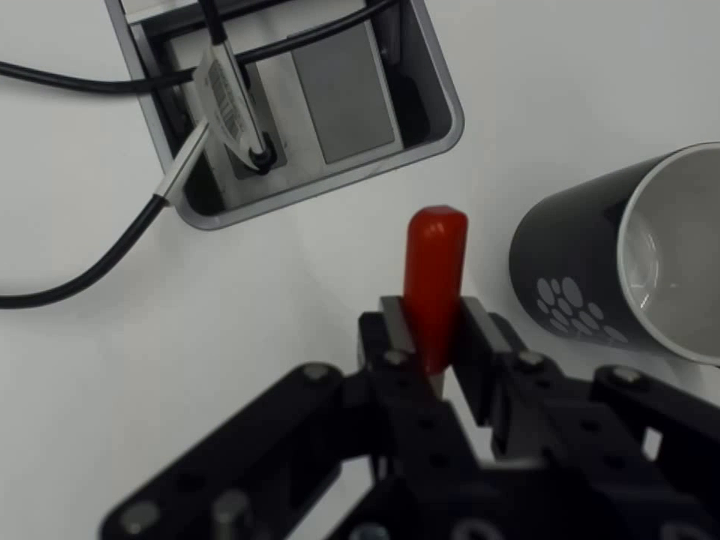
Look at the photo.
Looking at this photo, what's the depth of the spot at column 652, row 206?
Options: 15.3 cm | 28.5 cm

28.5 cm

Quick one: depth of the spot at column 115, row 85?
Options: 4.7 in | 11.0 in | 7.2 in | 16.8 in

11.0 in

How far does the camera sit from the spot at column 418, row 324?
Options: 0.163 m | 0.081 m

0.163 m

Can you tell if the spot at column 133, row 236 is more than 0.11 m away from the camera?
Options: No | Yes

Yes

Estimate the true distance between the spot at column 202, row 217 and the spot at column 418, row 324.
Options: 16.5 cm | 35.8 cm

16.5 cm

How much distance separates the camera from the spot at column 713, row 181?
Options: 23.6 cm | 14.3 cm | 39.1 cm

23.6 cm

